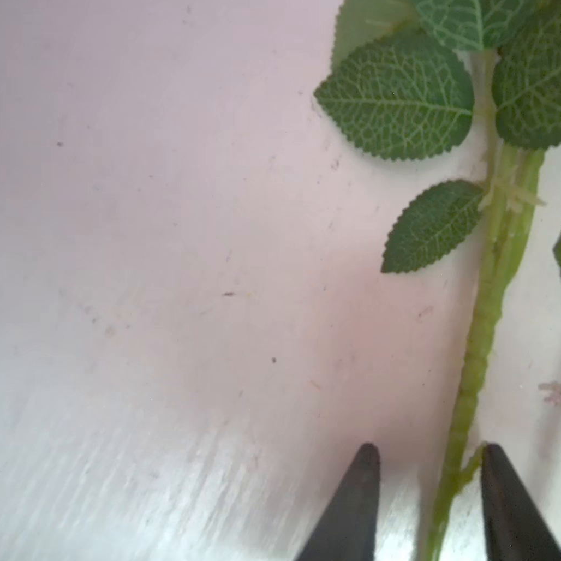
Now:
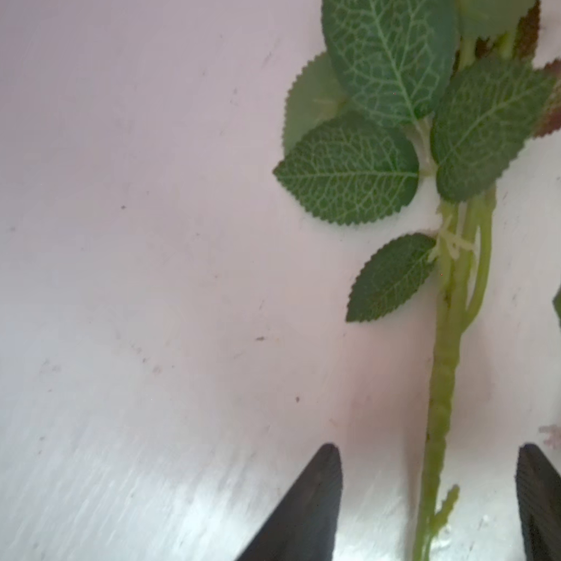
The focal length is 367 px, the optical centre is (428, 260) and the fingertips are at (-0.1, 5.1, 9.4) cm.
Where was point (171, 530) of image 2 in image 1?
[136, 507]
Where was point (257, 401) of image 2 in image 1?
[228, 363]
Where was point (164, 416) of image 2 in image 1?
[121, 383]
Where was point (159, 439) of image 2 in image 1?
[117, 408]
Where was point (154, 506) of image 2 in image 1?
[114, 482]
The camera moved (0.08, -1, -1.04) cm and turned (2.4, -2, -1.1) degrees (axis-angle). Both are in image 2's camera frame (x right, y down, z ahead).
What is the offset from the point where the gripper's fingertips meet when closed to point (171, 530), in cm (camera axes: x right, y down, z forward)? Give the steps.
Match in image 1: (136, 507)
Lens distortion: small
With the camera's turn undone = (136, 507) rotated by (-2.4, 2, 1.1) degrees = (144, 517)
Parallax in x = 144 - 171 = -27 px
Pixels from centre = 144 - 428 = -284 px
Depth = (focal length * move right - pixels from centre * move ahead) / parallax = (367 * 0.08 - (-284) * (-1.04)) / (-27) = (29.36 - 295.36) / (-27) = -266 / (-27) = 9.9 cm
Right of the camera ≈ -6.9 cm
Down from the camera ≈ 6.8 cm
Offset = (right, down, depth) - fingertips = (-6.9, 6.8, 9.9) - (-0.1, 5.1, 9.4) = (-6.8, 1.7, 0.5) cm
Would closing now pinch that exact spot? no
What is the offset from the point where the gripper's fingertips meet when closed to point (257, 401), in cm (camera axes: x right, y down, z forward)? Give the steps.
Match in image 1: (228, 363)
Lens distortion: small, but non-square pixels can throw off triangulation
Depth ≈ 10.3 cm
Right of the camera ≈ -4.8 cm
Down from the camera ≈ 3.7 cm
Offset = (right, down, depth) - fingertips = (-4.8, 3.7, 10.3) - (-0.1, 5.1, 9.4) = (-4.7, -1.4, 0.9) cm
Would closing now pinch that exact spot? maybe
